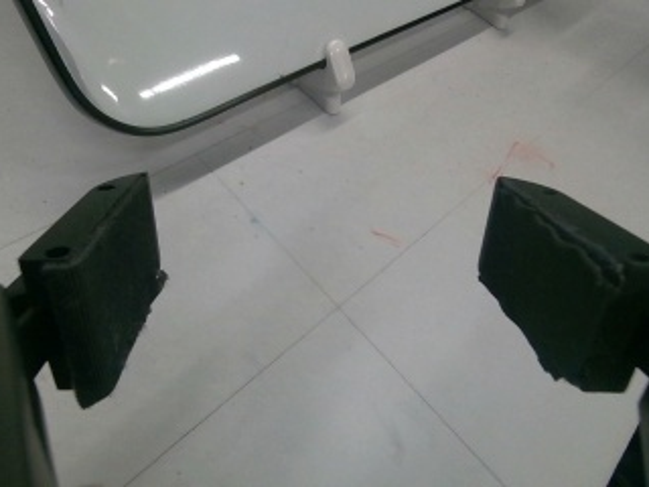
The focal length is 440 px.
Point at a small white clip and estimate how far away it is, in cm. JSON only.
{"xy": [325, 82], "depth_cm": 21.5}
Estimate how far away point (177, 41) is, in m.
0.16
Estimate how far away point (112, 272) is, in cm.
8.2
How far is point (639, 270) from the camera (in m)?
0.07
